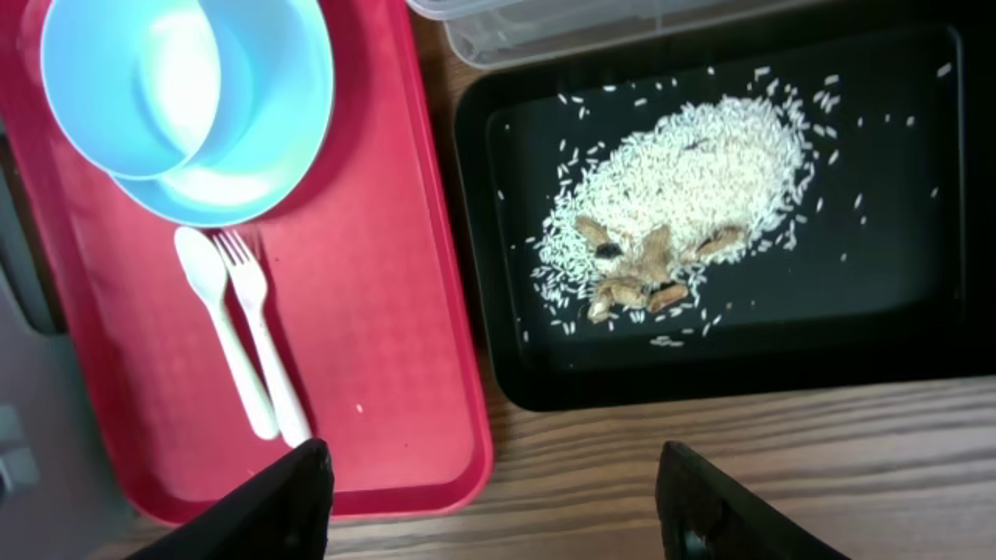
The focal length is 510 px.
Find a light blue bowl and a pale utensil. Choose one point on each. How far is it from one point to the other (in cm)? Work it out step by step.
Light blue bowl: pixel (129, 52), depth ≈ 32.3 cm
Pale utensil: pixel (203, 263), depth ≈ 34.4 cm
Offset in the image plane ≈ 14.1 cm
Depth offset = 34.4 - 32.3 = 2.1 cm
Straight-line distance = sqrt(offset in the image plane^2 + depth offset^2) = sqrt(14.1^2 + 2.1^2) = 14.3 cm
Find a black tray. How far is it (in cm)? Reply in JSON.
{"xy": [866, 319], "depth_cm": 28.2}
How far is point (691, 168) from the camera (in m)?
0.281
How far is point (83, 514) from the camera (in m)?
0.371
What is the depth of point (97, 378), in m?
0.377
